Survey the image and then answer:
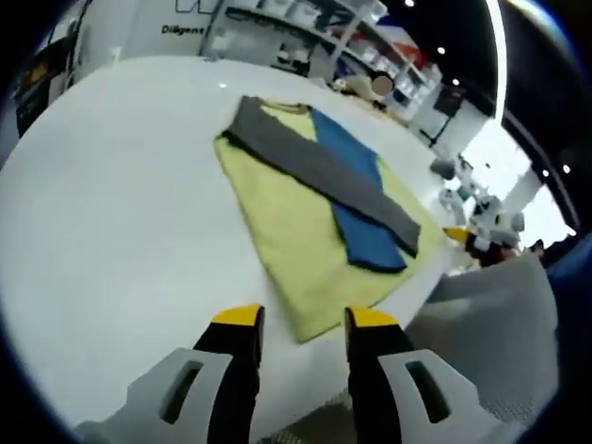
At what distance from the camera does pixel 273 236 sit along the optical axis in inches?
6.65

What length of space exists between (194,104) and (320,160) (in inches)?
9.79

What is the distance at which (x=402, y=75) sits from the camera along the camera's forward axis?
96.22 inches

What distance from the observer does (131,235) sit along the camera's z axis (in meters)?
0.116

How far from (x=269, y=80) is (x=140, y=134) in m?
0.602

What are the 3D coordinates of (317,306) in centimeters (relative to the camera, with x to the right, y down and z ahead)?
(1.6, 6.5, 14.4)

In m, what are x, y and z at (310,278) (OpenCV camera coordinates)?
(0.011, 0.046, 0.156)

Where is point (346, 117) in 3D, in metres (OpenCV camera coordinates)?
(0.176, -0.367, 0.616)

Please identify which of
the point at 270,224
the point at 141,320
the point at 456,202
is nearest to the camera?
the point at 141,320

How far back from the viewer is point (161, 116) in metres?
0.223

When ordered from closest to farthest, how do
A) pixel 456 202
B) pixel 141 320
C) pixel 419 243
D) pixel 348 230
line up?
pixel 141 320, pixel 348 230, pixel 419 243, pixel 456 202

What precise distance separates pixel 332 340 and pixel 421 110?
5622 mm

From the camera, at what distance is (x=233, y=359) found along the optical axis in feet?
0.196

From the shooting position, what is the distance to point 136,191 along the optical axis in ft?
0.455

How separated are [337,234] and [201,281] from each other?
0.136m

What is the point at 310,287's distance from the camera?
152mm

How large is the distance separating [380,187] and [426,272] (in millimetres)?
161

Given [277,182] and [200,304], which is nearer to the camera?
[200,304]

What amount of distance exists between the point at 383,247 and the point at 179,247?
0.674 feet

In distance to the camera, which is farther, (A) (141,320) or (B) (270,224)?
(B) (270,224)

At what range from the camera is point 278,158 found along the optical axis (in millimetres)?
244

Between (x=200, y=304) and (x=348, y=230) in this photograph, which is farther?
(x=348, y=230)

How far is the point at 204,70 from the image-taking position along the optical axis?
473 millimetres
